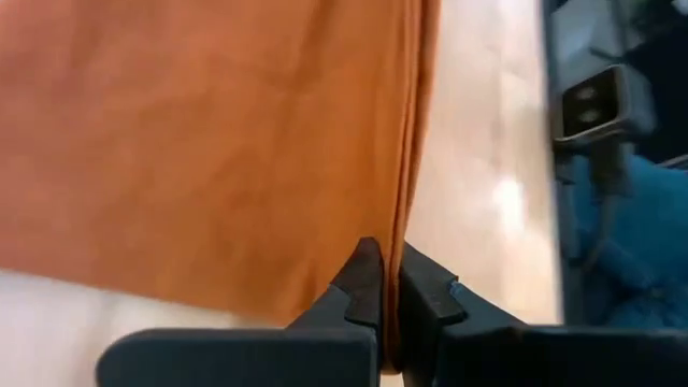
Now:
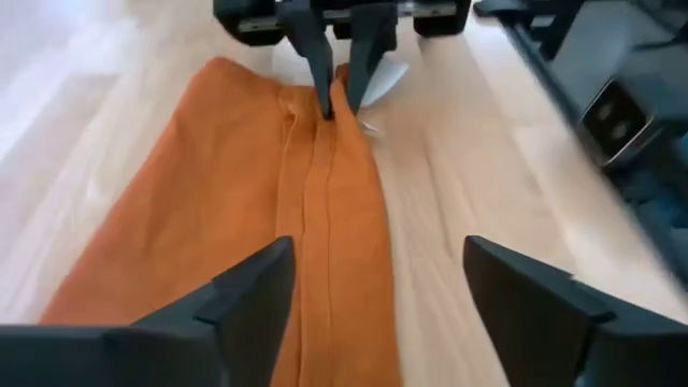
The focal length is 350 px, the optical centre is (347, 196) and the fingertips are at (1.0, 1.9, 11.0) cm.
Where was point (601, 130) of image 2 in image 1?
[573, 109]
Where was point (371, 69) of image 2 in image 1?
out of view
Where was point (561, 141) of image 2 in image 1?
[534, 103]
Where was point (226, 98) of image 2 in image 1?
out of view
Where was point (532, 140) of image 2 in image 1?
[512, 90]
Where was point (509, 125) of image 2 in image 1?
[502, 66]
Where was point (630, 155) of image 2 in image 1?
[583, 141]
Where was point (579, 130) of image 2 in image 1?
[554, 100]
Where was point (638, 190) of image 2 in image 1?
[569, 172]
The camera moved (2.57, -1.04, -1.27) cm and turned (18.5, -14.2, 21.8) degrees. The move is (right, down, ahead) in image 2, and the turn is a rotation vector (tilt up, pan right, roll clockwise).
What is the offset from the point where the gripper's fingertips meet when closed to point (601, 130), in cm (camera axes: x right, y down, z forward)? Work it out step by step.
Same point in image 1: (573, 109)
Lens distortion: small
Without the rotation = (573, 109) rotated by (-18.5, 14.2, -21.8) degrees = (659, 111)
Parallax in x = 659 − 601 = 58 px
Pixels from centre = 659 − 347 = 312 px
Depth = (focal length × move right − pixels from centre × move ahead) / parallax = (350 × 2.57 − 312 × (-1.27)) / 58 = (899.5 − (-396.24)) / 58 = 1295.74 / 58 = 22.3 cm
Right of the camera ≈ 16.4 cm
Down from the camera ≈ -4.3 cm
From the fingertips = (right, down, depth) − fingertips = (16.4, -4.3, 22.3) − (1.0, 1.9, 11.0) = (15.4, -6.2, 11.3) cm
Is that point where the fingertips would close? no
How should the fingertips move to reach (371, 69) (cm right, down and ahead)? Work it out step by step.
Same point in image 1: out of view, so can't triangulate
Depth ≈ 26.9 cm
Right of the camera = (x − centre x) × depth / focal length = (371 − 347) × 26.9 / 350 = 1.8 cm
Down from the camera = (y − centre y) × depth / focal length = (69 − 196) × 26.9 / 350 = -9.8 cm
From the fingertips = (right, down, depth) − fingertips = (1.8, -9.8, 26.9) − (1.0, 1.9, 11.0) = (0.8, -11.7, 15.9) cm
Is that point where the fingertips would close? no
